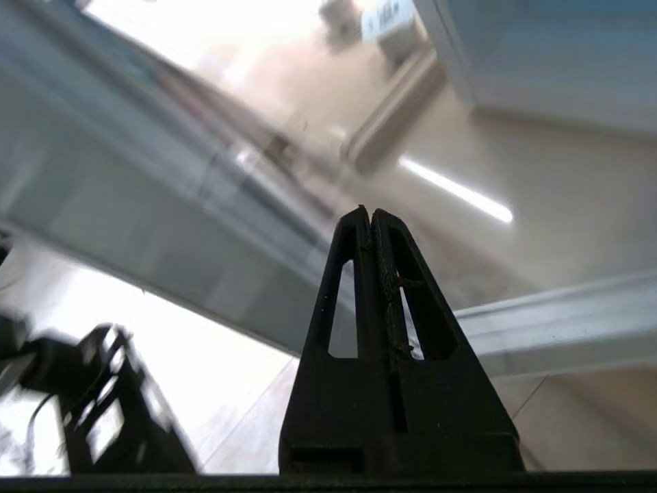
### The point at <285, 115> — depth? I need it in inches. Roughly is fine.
26 in from the camera.

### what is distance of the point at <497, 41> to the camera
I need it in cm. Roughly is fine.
The depth is 40 cm.

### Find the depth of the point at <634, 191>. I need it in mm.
Its depth is about 335 mm.

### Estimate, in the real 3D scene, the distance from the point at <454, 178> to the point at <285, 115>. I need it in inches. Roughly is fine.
That's roughly 12 in.

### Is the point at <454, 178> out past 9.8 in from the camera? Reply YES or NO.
YES

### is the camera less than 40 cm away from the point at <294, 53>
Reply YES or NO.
NO

